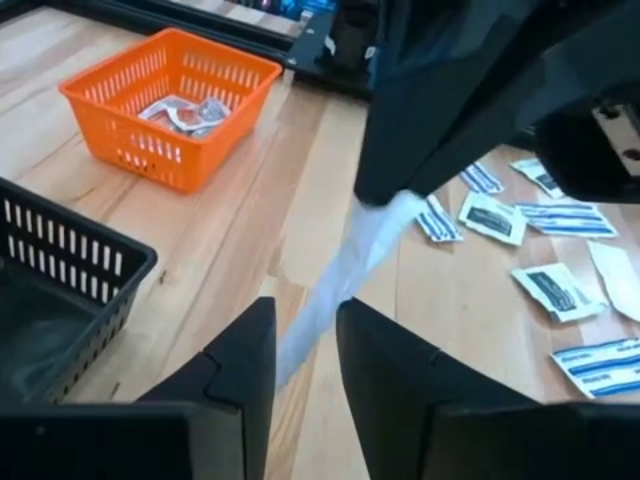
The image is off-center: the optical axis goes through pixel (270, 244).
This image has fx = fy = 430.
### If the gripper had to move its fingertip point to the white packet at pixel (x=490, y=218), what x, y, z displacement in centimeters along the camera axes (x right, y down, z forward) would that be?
[18.5, -4.2, 27.0]

